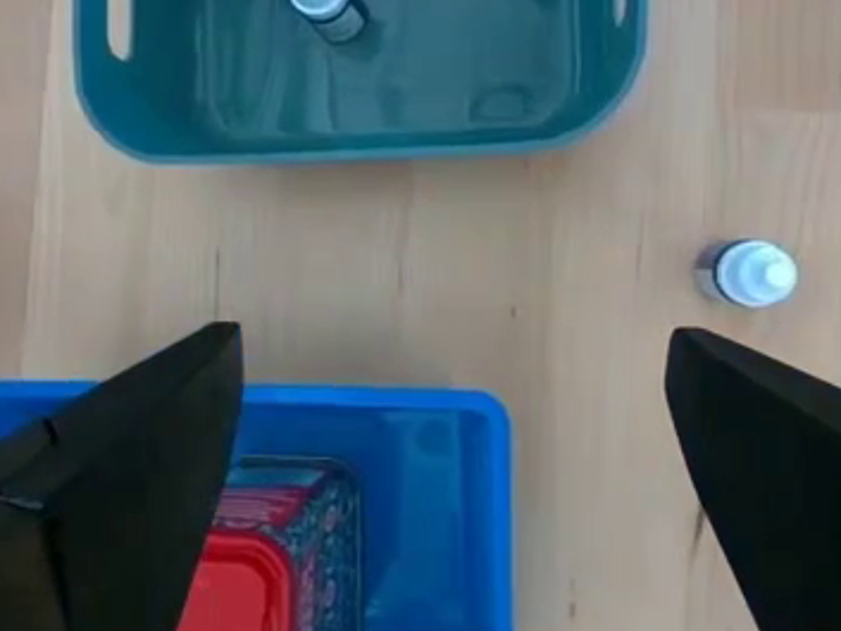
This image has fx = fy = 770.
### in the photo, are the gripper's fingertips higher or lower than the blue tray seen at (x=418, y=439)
Higher.

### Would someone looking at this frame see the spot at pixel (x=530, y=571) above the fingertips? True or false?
False.

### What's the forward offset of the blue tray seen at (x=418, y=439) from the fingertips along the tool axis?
11.7 cm.

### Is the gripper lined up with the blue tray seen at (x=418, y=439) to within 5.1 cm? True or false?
False.

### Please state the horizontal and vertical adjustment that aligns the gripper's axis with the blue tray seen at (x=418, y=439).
0.2 cm right, 9.7 cm down.

